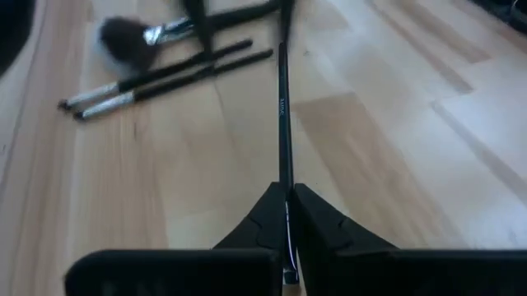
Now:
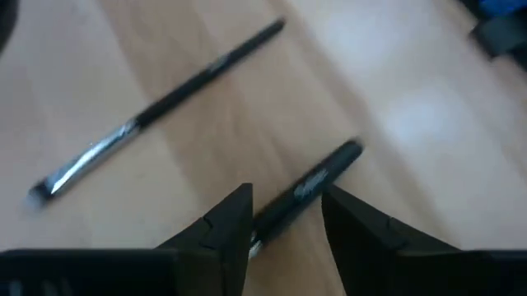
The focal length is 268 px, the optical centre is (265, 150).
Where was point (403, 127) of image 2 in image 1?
out of view
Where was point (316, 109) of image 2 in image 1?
out of view
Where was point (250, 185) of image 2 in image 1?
on the gripper
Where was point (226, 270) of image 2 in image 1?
on the gripper
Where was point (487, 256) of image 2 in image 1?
on the gripper
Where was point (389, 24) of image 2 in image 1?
out of view
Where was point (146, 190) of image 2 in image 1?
out of view
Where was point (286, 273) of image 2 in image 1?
out of view
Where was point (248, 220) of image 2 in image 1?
on the gripper
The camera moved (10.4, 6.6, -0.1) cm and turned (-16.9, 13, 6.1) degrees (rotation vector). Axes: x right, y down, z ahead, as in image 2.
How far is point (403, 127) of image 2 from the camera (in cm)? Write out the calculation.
In image 1: out of view, so can't triangulate
Depth by eye ≈ 15.5 cm
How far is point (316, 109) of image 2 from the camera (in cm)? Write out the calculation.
In image 1: out of view, so can't triangulate
Depth by eye ≈ 14.9 cm
